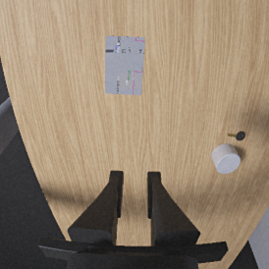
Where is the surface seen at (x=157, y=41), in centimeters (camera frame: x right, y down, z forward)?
(3.2, -12.6, 28.1)

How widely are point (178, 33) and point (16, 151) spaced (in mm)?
1413

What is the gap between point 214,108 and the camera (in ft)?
1.11

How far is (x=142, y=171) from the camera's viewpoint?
40.9cm

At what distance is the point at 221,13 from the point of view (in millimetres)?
256

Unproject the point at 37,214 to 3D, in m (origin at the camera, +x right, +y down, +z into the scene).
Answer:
(-0.846, 0.721, 1.748)

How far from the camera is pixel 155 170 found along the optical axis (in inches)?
16.06

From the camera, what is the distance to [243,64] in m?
0.30

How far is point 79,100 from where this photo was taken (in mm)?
329

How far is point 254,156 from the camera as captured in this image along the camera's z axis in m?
0.40

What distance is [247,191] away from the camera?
45.7 cm

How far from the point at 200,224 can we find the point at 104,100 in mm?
401

